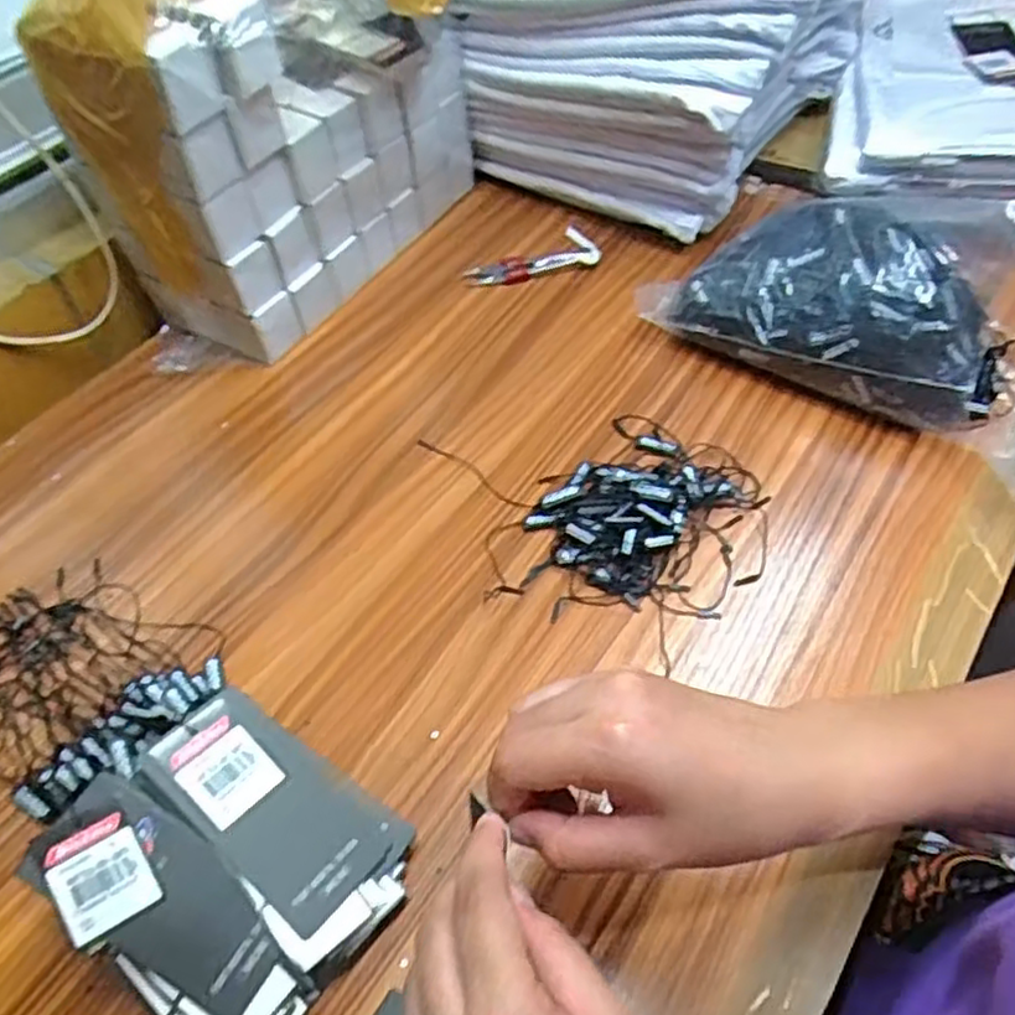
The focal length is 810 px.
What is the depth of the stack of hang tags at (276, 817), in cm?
36.8
